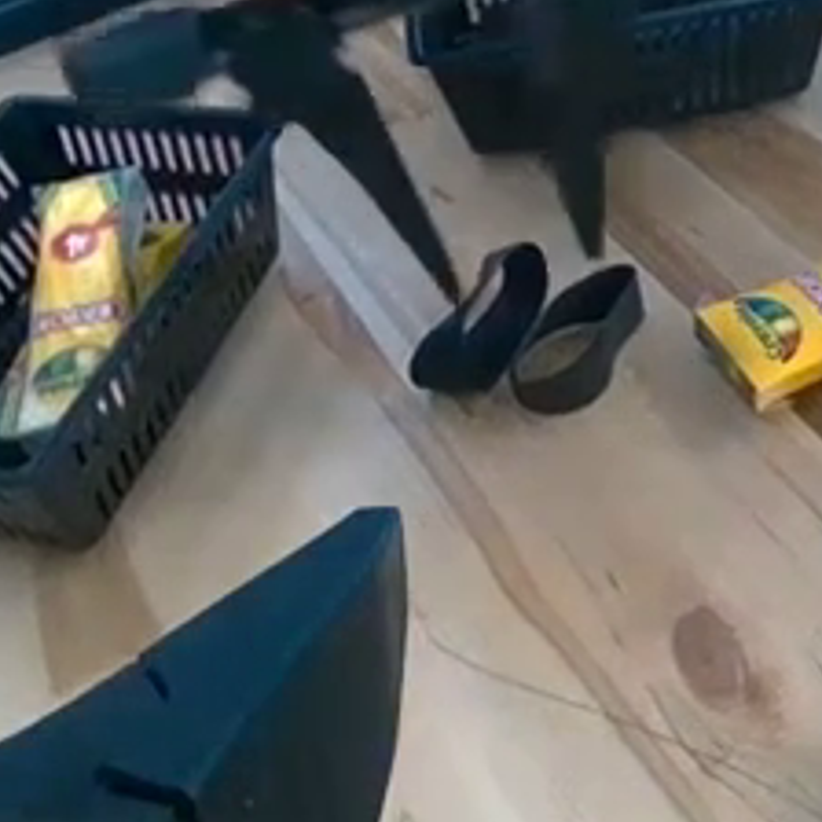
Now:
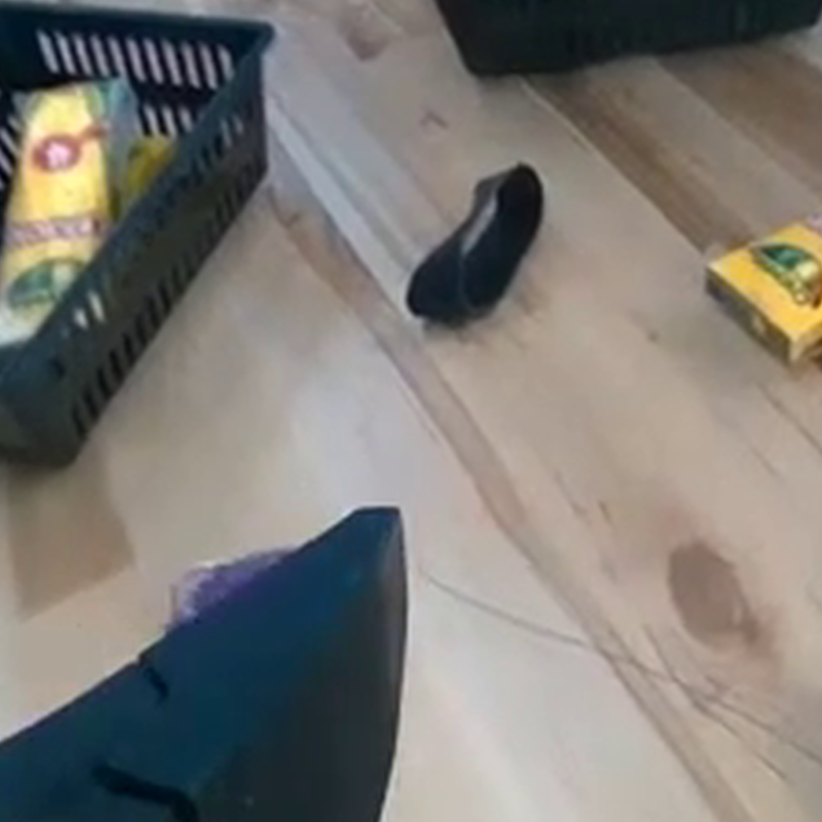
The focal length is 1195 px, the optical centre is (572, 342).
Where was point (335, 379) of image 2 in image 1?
[348, 454]
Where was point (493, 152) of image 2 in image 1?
[497, 227]
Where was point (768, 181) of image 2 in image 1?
[762, 248]
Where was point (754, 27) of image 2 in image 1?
[746, 97]
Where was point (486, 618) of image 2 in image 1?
[497, 685]
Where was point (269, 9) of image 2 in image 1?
hidden
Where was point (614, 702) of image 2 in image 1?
[623, 767]
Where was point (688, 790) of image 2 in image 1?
out of view
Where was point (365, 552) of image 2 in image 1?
on the gripper
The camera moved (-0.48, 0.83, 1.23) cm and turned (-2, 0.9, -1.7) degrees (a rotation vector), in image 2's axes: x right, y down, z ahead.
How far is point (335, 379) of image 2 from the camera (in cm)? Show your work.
Same point in image 1: (348, 454)
Lens distortion: small
Corrected for the turn = (348, 454) rotated by (2, -0.9, 1.7) degrees = (327, 405)
Parallax in y = 405 - 379 = 26 px
Pixels from centre = 405 - 342 = 63 px
Depth = (focal length * move down - pixels from centre * move ahead) / parallax = (1195 * 0.83 - 63 * 1.23) / 26 = (991.85 - 77.49) / 26 = 914.36 / 26 = 35.2 cm
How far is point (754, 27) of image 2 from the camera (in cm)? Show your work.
Same point in image 1: (746, 97)
Lens distortion: small
Corrected for the turn = (746, 97) rotated by (2, -0.9, 1.7) degrees = (736, 59)
Parallax in y = 59 - 27 = 32 px
Pixels from centre = 59 - 342 = -283 px
Depth = (focal length * move down - pixels from centre * move ahead) / parallax = (1195 * 0.83 - (-283) * 1.23) / 32 = (991.85 - (-348.09)) / 32 = 1339.94 / 32 = 41.9 cm
